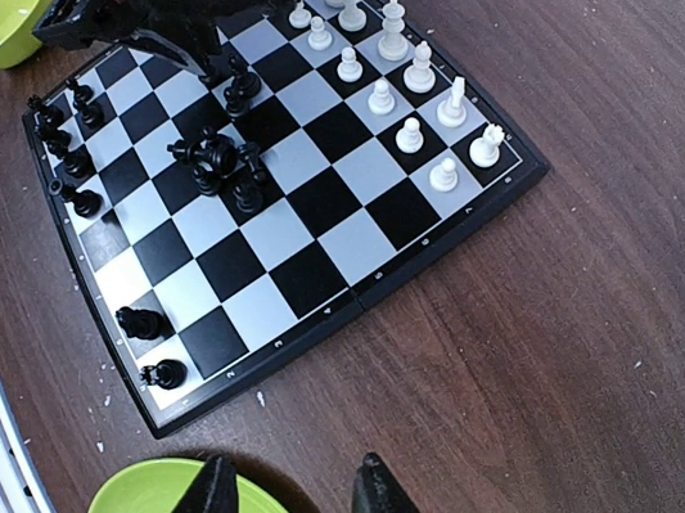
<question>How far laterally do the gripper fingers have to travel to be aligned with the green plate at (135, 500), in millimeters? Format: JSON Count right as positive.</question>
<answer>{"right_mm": -95}</answer>
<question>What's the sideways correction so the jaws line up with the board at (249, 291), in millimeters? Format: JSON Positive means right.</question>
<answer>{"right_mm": -23}</answer>
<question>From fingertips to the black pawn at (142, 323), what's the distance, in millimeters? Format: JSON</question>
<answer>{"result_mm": 164}</answer>
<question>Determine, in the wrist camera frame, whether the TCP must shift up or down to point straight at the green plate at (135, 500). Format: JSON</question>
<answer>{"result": "down"}</answer>
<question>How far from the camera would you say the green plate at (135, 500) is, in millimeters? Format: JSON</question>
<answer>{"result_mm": 225}</answer>
